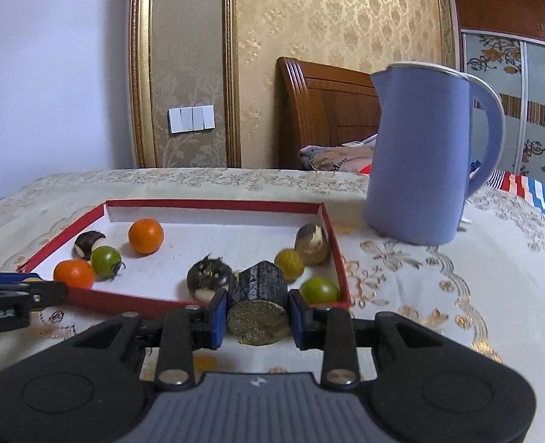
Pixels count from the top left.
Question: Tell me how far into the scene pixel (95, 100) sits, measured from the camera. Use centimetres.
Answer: 78.7 centimetres

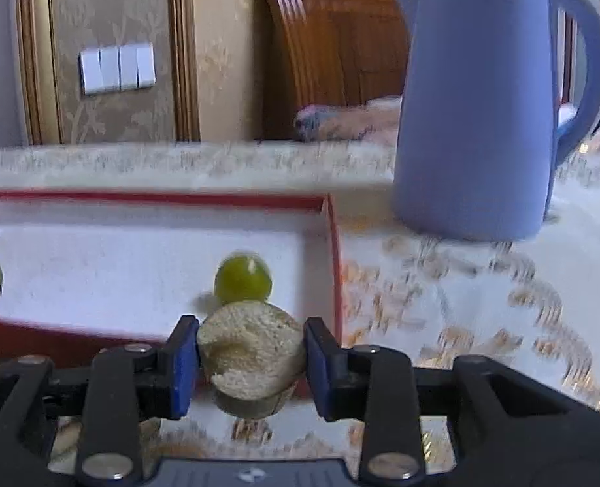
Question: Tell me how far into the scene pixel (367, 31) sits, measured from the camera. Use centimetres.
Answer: 135.7 centimetres

